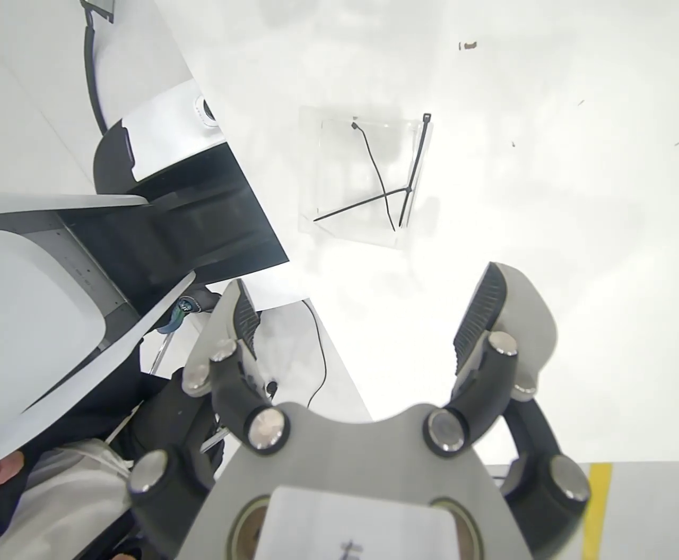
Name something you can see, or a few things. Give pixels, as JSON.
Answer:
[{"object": "zip ties", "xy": [415, 164]}]

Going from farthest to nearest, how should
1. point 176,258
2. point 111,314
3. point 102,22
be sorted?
point 102,22
point 176,258
point 111,314

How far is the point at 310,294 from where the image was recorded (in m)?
0.278

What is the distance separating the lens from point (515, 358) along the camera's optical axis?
0.231ft

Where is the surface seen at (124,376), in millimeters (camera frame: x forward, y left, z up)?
(721, 717, -348)

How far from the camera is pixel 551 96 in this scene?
0.563 feet

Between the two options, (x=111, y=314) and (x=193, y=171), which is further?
(x=193, y=171)

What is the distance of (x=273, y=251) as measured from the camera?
0.649m

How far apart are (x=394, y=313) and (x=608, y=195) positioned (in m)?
0.213

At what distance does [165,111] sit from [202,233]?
0.272m

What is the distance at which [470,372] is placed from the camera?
72 millimetres

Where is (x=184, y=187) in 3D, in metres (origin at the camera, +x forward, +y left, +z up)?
(0.613, 0.455, 0.193)

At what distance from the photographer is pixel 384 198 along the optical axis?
220mm

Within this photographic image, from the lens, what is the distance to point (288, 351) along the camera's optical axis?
1.298 meters

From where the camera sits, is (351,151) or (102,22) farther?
(102,22)

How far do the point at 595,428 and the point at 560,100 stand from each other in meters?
0.382

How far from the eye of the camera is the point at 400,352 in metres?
0.296

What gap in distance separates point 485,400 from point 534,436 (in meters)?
0.019
